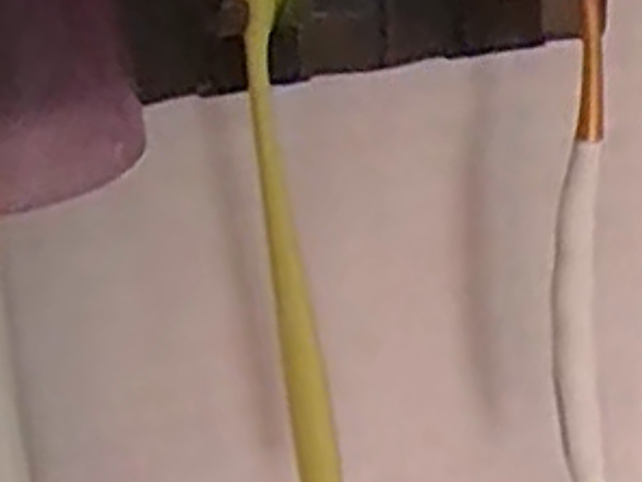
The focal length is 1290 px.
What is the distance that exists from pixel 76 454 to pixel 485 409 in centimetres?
15.8

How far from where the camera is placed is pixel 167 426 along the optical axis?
1.459 ft

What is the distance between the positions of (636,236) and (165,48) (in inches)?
9.03

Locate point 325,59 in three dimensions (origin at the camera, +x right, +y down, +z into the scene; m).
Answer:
(0.001, -0.051, 0.358)

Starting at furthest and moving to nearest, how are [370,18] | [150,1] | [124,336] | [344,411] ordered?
[344,411], [124,336], [370,18], [150,1]

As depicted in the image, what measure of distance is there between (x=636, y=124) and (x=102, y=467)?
0.22m

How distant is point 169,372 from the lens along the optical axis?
0.43 m

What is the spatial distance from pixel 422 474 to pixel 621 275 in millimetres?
106

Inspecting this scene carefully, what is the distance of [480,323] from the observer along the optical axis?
0.48m

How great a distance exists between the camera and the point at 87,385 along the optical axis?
16.46 inches

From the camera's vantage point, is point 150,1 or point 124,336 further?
point 124,336

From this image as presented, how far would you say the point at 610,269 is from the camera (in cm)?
49.2

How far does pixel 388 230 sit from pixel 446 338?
0.06m

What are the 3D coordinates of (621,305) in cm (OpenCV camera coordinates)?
(11.4, 2.5, 49.9)

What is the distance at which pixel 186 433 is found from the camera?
450 millimetres

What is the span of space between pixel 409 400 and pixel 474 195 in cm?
8.2

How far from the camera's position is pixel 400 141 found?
1.418 ft

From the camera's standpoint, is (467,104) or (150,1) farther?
(467,104)

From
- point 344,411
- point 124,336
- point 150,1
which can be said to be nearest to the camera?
point 150,1

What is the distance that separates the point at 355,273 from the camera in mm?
446

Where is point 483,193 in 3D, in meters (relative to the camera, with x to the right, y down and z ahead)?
(0.057, -0.017, 0.456)

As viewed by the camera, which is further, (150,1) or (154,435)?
(154,435)

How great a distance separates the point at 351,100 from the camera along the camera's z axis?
411 millimetres
